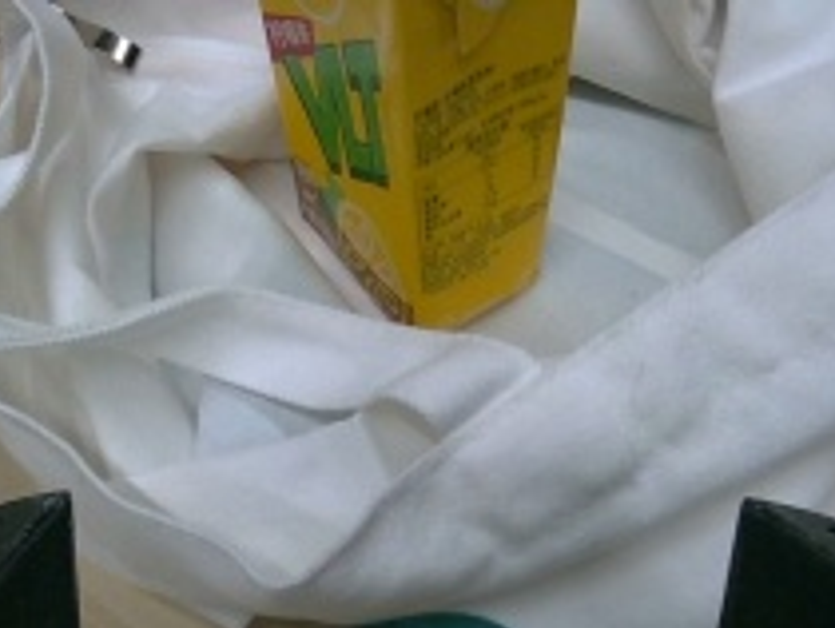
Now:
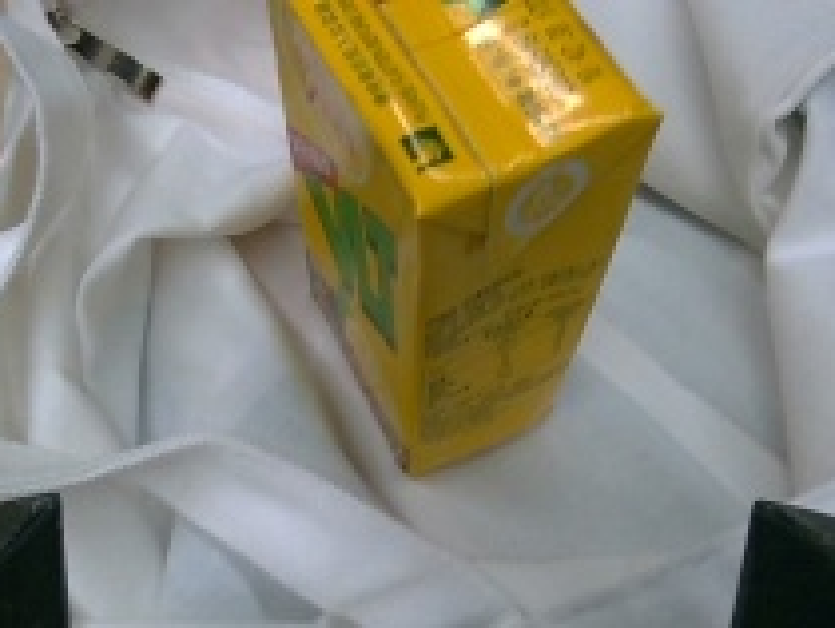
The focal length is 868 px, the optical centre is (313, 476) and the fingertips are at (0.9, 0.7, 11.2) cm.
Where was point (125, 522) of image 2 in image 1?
[155, 395]
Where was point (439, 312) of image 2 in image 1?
[423, 104]
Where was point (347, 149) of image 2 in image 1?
out of view
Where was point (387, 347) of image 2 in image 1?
[380, 189]
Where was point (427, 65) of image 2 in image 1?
out of view
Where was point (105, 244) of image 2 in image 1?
[107, 163]
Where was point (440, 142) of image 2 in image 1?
out of view
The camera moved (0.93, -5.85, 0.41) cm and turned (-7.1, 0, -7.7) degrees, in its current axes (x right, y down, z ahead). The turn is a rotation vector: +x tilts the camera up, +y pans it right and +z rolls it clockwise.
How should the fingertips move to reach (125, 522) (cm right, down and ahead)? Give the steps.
In image 1: (155, 395)
Lens distortion: small
Corrected for the turn = (155, 395) rotated by (7.1, 0, 7.7) degrees = (172, 264)
Shift in y = 264 - 522 = -258 px
Pixels from centre = 264 - 476 = -212 px
Depth = (focal length * move down - pixels from centre * move ahead) / shift = (868 * (-5.85) - (-212) * 0.41) / (-258) = (-5077.8 - (-86.92)) / (-258) = -4990.88 / (-258) = 19.3 cm
Right of the camera = (x - centre x) * depth / focal length = (125 - 313) * 19.3 / 868 = -4.2 cm
Down from the camera = (y - centre y) * depth / focal length = (522 - 476) * 19.3 / 868 = 1.0 cm
Offset = (right, down, depth) - fingertips = (-4.2, 1.0, 19.3) - (0.9, 0.7, 11.2) = (-5.1, 0.3, 8.1) cm
Between the fingers? no
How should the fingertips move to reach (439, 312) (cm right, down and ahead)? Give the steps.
In image 1: (423, 104)
Lens distortion: small
Corrected for the turn = (423, 104) rotated by (7.1, 0, 7.7) degrees = (489, -11)
Shift in y = -11 - 312 = -323 px
Pixels from centre = -11 - 476 = -487 px
Depth = (focal length * move down - pixels from centre * move ahead) / shift = (868 * (-5.85) - (-487) * 0.41) / (-323) = (-5077.8 - (-199.67)) / (-323) = -4878.13 / (-323) = 15.1 cm
Right of the camera = (x - centre x) * depth / focal length = (439 - 313) * 15.1 / 868 = 2.2 cm
Down from the camera = (y - centre y) * depth / focal length = (312 - 476) * 15.1 / 868 = -2.9 cm
Offset = (right, down, depth) - fingertips = (2.2, -2.9, 15.1) - (0.9, 0.7, 11.2) = (1.3, -3.6, 3.9) cm
Between the fingers? no
